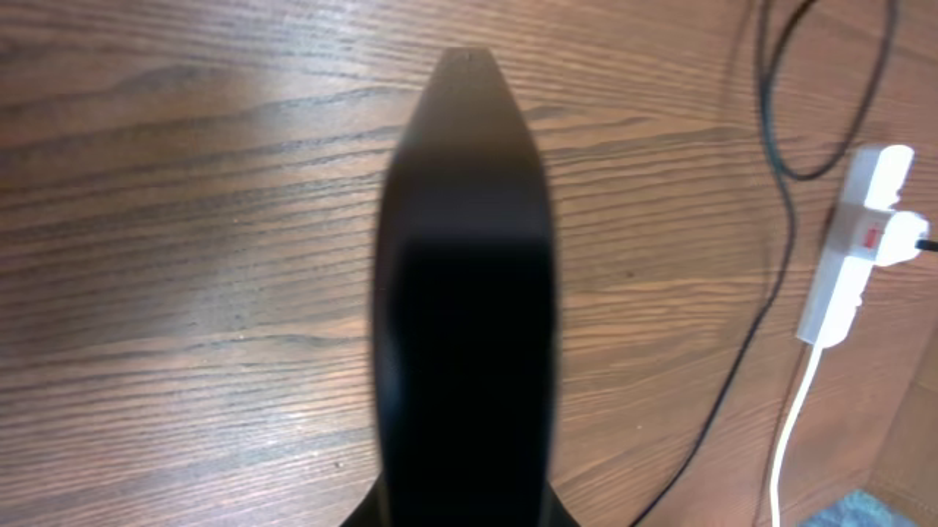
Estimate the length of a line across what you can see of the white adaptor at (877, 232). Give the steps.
True size ≈ 20.0 cm
Opposite edges: (843, 339), (905, 146)
Apparent size = √((905 − 843)² + (339 − 146)²) = 203 px
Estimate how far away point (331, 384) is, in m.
0.266
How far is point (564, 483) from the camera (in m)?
0.397
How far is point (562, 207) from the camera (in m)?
0.301
